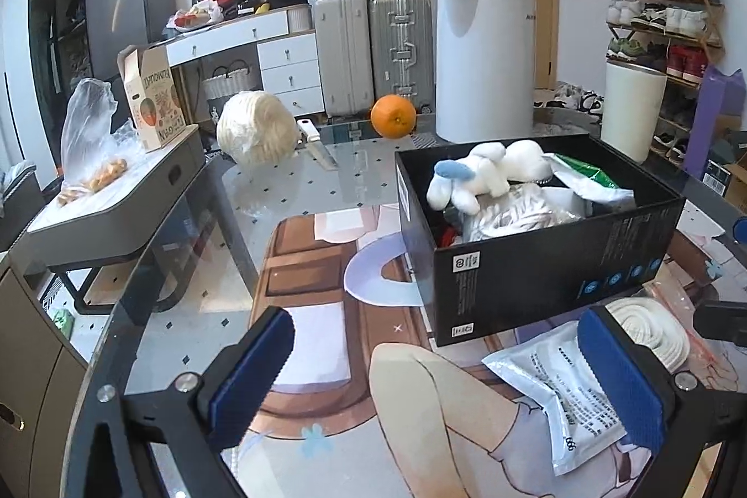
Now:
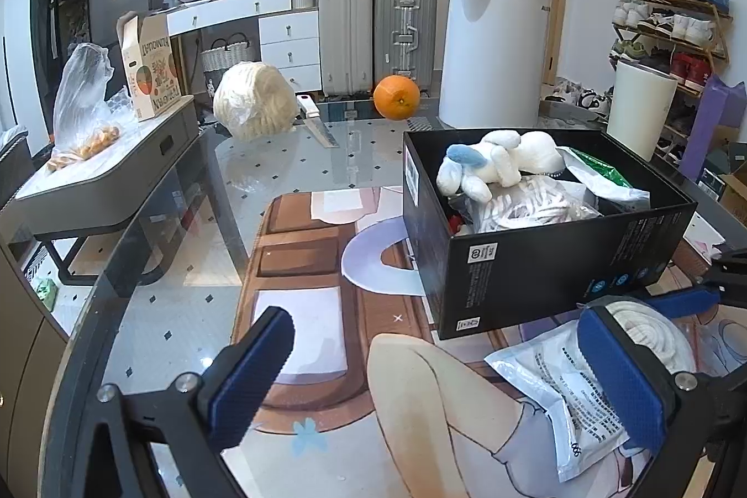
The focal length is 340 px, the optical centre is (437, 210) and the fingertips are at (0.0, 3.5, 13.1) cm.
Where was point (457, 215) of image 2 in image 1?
[451, 227]
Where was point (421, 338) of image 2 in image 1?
[420, 346]
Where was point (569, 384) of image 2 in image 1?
[565, 382]
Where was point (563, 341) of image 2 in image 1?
[559, 341]
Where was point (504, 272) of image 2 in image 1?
[490, 279]
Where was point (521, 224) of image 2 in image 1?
[505, 232]
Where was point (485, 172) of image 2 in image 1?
[474, 185]
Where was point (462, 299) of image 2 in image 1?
[453, 307]
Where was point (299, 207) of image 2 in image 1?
[303, 229]
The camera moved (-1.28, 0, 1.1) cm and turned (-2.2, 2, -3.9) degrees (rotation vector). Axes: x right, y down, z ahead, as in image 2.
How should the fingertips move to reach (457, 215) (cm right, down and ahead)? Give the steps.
Same point in image 1: (451, 227)
Lens distortion: small
With the camera's turn undone = (451, 227) rotated by (2.2, -2, 3.9) degrees = (438, 214)
Shift in x = 438 - 457 = -19 px
Pixels from centre = 438 - 437 = 1 px
Depth = (focal length × move right - pixels from centre × move ahead) / shift = (340 × (-1.28) - 1 × 1.1) / (-19) = (-435.2 - 1.1) / (-19) = -436.3 / (-19) = 23.0 cm
Right of the camera = (x - centre x) × depth / focal length = (457 - 437) × 23.0 / 340 = 1.4 cm
Down from the camera = (y - centre y) × depth / focal length = (215 - 210) × 23.0 / 340 = 0.3 cm
From the fingertips = (right, down, depth) - fingertips = (1.4, 0.3, 23.0) - (0.0, 3.5, 13.1) = (1.4, -3.2, 9.9) cm
Would the fingertips close on that exact spot? no
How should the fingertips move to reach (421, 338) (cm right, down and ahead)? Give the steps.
Same point in image 1: (420, 346)
Lens distortion: small
With the camera's turn undone = (420, 346) rotated by (2.2, -2, 3.9) degrees = (400, 330)
Shift in x = 400 - 421 = -21 px
Pixels from centre = 400 - 437 = -37 px
Depth = (focal length × move right - pixels from centre × move ahead) / shift = (340 × (-1.28) - (-37) × 1.1) / (-21) = (-435.2 - (-40.7)) / (-21) = -394.5 / (-21) = 18.8 cm
Right of the camera ≈ -0.9 cm
Down from the camera ≈ 7.5 cm
From the fingertips = (right, down, depth) - fingertips = (-0.9, 7.5, 18.8) - (0.0, 3.5, 13.1) = (-0.9, 4.0, 5.7) cm
Would the fingertips close on that exact spot? no
